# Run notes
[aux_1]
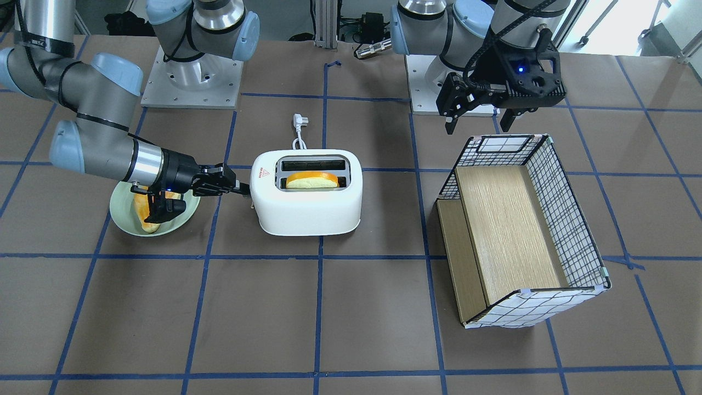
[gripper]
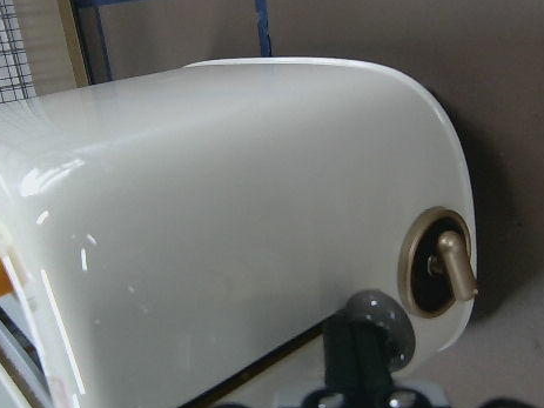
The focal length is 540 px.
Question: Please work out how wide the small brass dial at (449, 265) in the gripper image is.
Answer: 26 millimeters wide.

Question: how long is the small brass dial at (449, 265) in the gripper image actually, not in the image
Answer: I make the small brass dial at (449, 265) in the gripper image about 39 millimeters.

